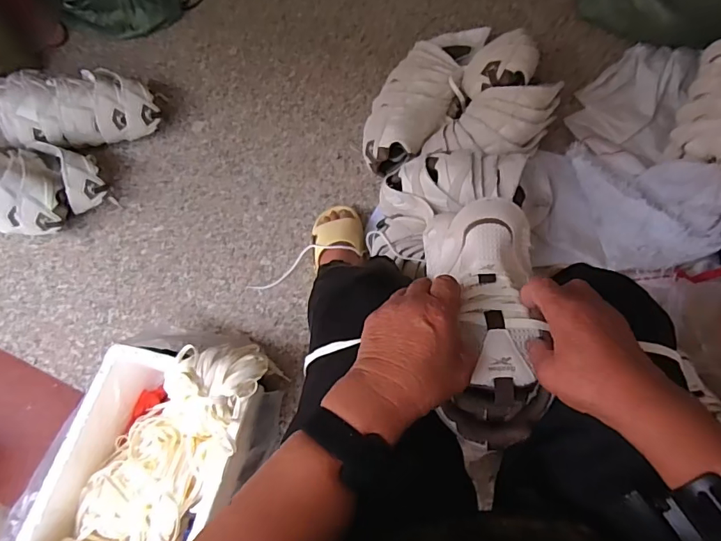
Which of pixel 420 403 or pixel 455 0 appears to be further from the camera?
pixel 455 0

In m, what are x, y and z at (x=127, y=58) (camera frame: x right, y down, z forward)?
(-0.602, -0.547, 1.203)

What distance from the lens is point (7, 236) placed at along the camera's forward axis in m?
1.02

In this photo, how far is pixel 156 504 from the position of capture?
2.230ft

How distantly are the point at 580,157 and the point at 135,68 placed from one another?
1087mm

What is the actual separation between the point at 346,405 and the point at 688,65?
1132 millimetres

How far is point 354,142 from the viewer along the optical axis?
1065mm

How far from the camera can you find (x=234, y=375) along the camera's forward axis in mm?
674

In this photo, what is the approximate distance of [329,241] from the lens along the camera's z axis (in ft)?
2.92

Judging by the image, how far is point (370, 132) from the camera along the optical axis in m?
0.96

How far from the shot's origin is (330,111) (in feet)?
3.63

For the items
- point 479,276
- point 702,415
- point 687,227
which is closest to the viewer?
point 702,415

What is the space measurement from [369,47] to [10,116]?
32.50 inches

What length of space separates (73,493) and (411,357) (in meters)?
0.66

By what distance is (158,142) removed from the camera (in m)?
1.11

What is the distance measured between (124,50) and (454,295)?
123.5cm

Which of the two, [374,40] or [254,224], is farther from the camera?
[374,40]

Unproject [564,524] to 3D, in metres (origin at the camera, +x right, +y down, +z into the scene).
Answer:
(0.147, 0.182, 0.334)

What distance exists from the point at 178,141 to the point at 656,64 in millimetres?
1109

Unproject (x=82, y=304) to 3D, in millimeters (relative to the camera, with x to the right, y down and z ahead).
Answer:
(-573, 69, 962)

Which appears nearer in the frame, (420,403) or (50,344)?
(420,403)

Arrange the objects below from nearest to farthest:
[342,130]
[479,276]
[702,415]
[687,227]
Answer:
[702,415], [479,276], [687,227], [342,130]

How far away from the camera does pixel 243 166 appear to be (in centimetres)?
106.0
